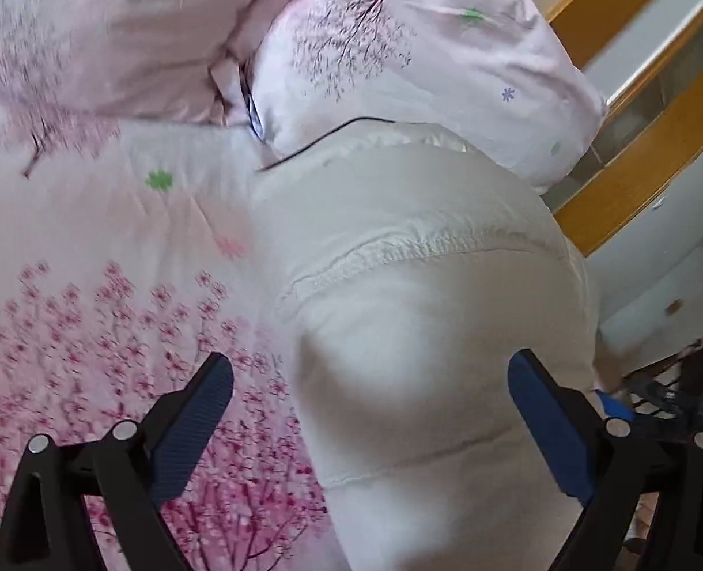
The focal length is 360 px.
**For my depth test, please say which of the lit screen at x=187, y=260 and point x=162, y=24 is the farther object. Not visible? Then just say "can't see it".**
can't see it

**Locate the pink blossom-print bed sheet with one point. Not visible? Then just say "can't see it".**
x=84, y=259

**If I drew a straight line from point x=281, y=404 to point x=618, y=322, how long would it be in centimetres?**
375

**Check if point x=396, y=261 is closer to camera than point x=555, y=401. Answer yes or no.**
no

